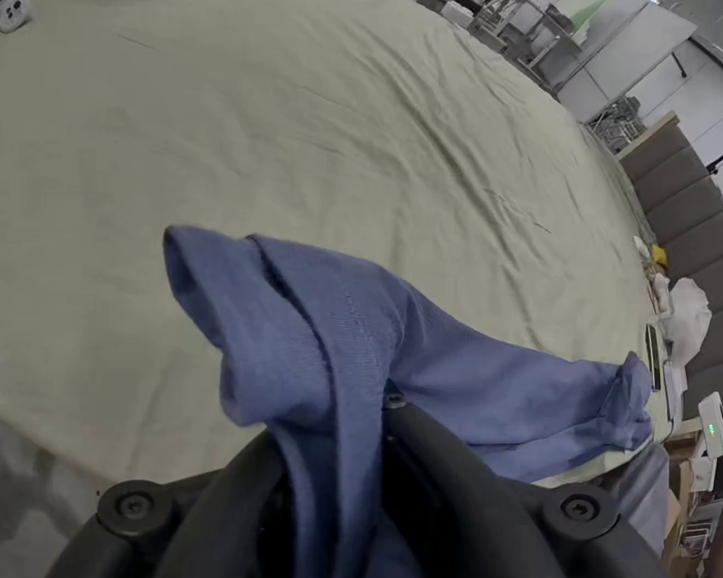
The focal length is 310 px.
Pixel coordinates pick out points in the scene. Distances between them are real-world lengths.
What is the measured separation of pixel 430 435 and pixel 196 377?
16.1 centimetres

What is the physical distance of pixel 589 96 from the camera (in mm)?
2055

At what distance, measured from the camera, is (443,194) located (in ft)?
1.095

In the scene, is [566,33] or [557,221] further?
[566,33]

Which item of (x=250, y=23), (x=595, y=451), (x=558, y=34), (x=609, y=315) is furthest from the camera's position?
(x=558, y=34)

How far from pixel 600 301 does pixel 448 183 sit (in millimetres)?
369

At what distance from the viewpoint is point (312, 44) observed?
0.339 m

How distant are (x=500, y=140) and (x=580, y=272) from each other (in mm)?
266

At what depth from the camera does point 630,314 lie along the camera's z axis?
51.1 cm

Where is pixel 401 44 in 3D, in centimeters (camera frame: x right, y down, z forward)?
(7.7, -45.4, 45.3)

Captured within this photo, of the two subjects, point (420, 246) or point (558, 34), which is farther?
point (558, 34)

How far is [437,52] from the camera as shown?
51.3 cm

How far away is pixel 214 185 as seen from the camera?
22.1 cm

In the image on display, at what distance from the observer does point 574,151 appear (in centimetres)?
68.4

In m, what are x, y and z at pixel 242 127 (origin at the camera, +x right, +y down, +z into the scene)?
(-0.112, -0.148, 0.247)

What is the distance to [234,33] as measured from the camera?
284mm

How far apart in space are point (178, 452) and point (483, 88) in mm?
756

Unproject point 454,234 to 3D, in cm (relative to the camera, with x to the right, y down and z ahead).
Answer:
(10.0, -5.7, 31.9)

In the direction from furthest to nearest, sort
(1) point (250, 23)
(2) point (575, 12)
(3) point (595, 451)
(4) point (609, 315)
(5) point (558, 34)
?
(5) point (558, 34) > (2) point (575, 12) > (4) point (609, 315) > (1) point (250, 23) > (3) point (595, 451)

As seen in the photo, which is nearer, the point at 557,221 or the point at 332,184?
the point at 332,184

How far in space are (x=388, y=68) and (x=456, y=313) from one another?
37.8cm

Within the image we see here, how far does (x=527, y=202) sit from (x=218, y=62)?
0.466 metres

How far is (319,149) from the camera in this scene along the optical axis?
27.7 centimetres
